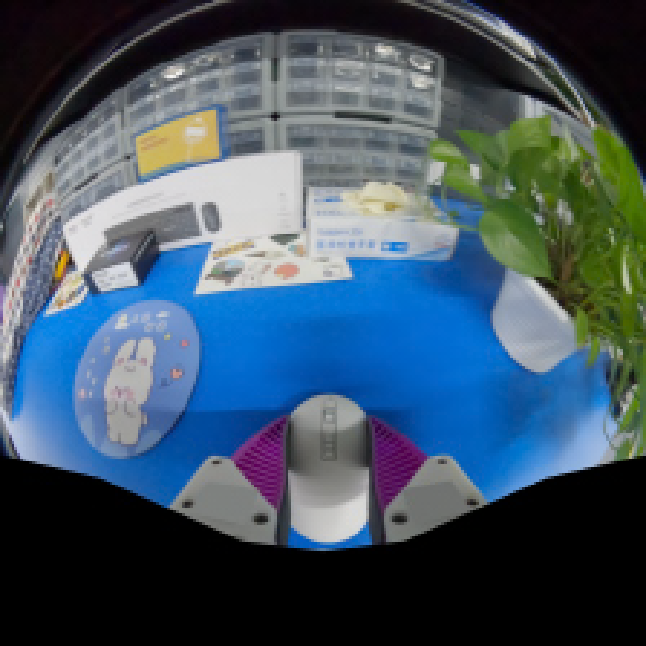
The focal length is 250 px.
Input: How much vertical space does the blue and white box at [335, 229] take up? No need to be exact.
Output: 7 cm
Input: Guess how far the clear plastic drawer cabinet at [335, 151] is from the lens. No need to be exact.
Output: 35 cm
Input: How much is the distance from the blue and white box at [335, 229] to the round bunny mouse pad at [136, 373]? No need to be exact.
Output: 30 cm
